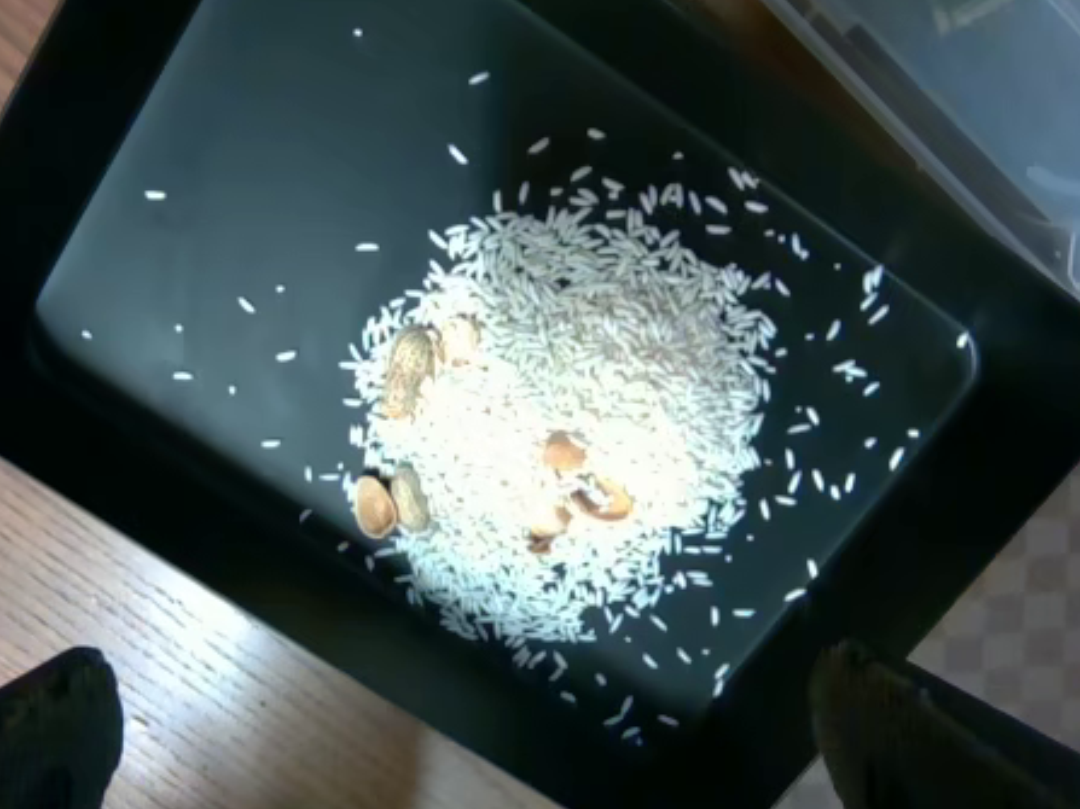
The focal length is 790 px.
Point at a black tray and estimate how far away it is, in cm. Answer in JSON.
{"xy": [300, 117], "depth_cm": 22.4}
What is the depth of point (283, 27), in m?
0.219
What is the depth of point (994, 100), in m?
0.213
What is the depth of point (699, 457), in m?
0.238
